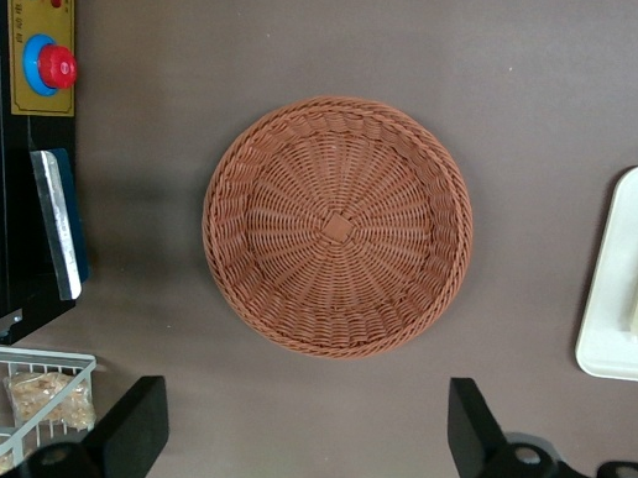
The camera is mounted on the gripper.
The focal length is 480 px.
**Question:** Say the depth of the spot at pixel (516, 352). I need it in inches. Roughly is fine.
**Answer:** Close to 23 inches.

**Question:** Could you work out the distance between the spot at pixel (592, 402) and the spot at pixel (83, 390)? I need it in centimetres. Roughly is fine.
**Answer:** My estimate is 65 centimetres.

